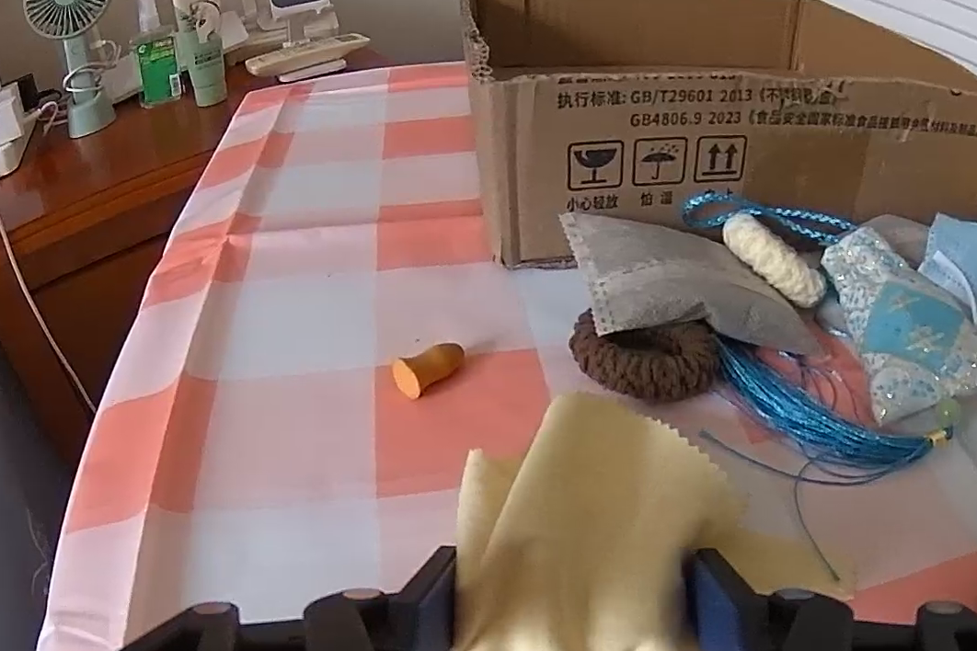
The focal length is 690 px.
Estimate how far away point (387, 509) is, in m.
0.176
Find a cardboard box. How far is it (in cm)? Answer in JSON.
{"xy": [624, 100], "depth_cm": 21.7}
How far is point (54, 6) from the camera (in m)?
0.450
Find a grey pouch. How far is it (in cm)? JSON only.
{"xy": [649, 274], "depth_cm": 21.3}
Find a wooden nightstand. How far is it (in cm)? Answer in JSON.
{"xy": [92, 208], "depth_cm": 43.2}
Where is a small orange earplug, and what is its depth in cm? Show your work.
Pixel: (419, 370)
Endpoints: (397, 386), (457, 343)
Size in pixels = sqrt((457 - 397)^2 + (386 - 343)^2) = 74 px
Actual size: about 2.4 cm
Distance = focal length * actual size / size in pixels = 690 * 2.4 / 74 = 22.4 cm
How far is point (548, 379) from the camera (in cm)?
21.7
